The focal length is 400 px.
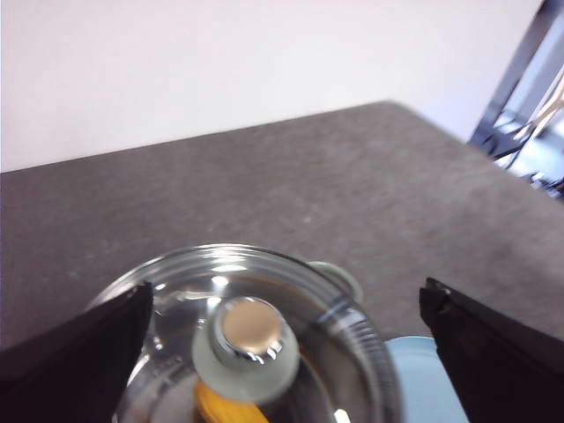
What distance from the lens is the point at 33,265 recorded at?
49.1 cm

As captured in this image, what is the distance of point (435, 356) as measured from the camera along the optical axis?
97mm

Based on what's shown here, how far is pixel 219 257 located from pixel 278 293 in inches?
2.65

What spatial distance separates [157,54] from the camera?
0.625m

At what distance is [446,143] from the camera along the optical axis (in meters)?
0.956

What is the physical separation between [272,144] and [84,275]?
43.5 cm

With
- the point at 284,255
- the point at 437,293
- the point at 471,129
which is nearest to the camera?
the point at 437,293

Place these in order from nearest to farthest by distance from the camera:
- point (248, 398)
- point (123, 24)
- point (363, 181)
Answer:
point (248, 398) → point (123, 24) → point (363, 181)

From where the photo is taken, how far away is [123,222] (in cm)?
56.6

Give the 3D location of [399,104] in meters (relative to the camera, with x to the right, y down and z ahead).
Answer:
(0.300, -0.291, 1.082)

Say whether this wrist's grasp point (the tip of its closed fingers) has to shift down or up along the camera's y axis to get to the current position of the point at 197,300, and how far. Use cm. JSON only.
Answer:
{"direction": "down", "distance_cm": 5.4}

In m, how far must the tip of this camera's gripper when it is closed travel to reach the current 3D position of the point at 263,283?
0.263

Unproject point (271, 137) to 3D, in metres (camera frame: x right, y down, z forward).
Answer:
(-0.034, -0.153, 0.823)

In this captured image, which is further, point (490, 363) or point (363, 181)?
point (363, 181)

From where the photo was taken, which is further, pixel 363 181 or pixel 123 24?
pixel 363 181

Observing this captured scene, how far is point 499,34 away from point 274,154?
3.142 feet

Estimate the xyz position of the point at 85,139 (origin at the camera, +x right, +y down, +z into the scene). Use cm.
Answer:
(-32.7, -11.6, 64.6)

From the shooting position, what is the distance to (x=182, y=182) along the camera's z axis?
0.657m

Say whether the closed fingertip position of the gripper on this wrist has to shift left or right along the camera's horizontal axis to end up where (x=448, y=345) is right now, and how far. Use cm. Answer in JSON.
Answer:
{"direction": "right", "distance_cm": 3.8}

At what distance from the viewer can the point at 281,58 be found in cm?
78.0

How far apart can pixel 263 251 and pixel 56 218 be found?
0.330m

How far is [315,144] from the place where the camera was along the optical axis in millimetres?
836

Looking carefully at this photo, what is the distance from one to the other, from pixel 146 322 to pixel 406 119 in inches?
39.83

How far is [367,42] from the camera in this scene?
2.964ft

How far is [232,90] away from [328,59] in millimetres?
237

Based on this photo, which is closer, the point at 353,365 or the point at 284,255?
the point at 353,365

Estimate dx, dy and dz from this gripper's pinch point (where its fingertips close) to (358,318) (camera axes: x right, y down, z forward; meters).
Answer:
(0.063, 0.070, 0.230)
